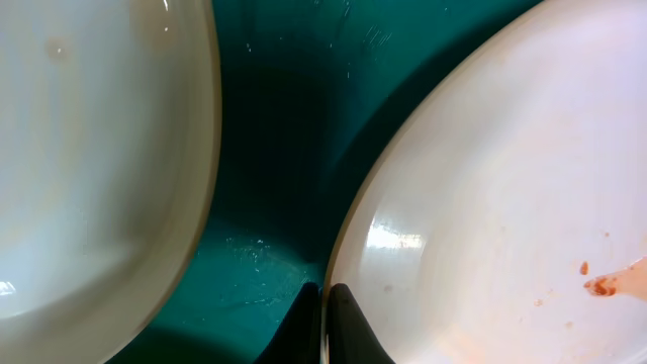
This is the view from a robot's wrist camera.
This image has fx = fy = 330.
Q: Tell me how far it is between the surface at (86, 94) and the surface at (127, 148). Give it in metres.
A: That's roughly 0.015 m.
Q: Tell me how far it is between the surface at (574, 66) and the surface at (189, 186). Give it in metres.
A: That's roughly 0.114 m.
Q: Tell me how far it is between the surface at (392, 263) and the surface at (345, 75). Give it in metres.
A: That's roughly 0.061 m.
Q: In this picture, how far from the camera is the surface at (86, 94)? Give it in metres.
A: Looks like 0.079 m.
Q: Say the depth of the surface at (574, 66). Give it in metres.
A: It's about 0.092 m away.
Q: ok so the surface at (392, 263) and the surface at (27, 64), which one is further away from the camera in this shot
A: Looks like the surface at (392, 263).
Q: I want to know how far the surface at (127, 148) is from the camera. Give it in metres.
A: About 0.085 m.
